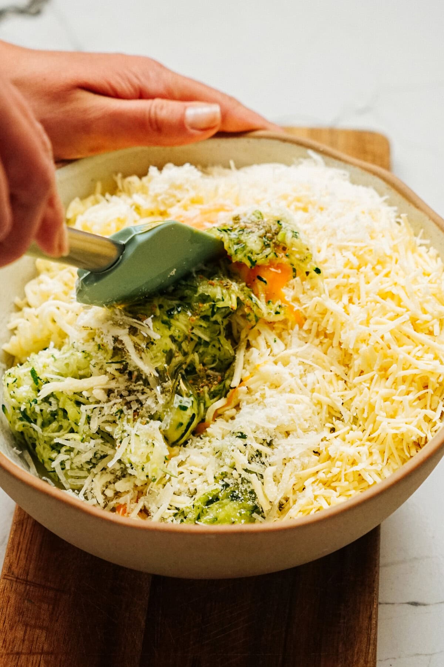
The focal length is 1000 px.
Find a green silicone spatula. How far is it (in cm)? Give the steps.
Location: (134, 260)
Edge pixels: (28, 253), (222, 244)
Span in the image = √((222 - 28)² + (253 - 244)²) = 194 px
Physical span ≈ 10.7 cm
Depth = focal length · physical span / span in the image = 1000 · 10.7 / 194 = 55.2 cm
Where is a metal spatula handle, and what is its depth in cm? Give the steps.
Location: (86, 251)
Edge pixels: (28, 250), (123, 251)
Span in the image = √((123 - 28)² + (251 - 250)²) = 95 px
Physical span ≈ 5.0 cm
Depth = focal length · physical span / span in the image = 1000 · 5.0 / 95 = 52.6 cm
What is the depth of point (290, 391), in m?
0.547
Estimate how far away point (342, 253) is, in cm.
58.1
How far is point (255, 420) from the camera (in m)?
0.534
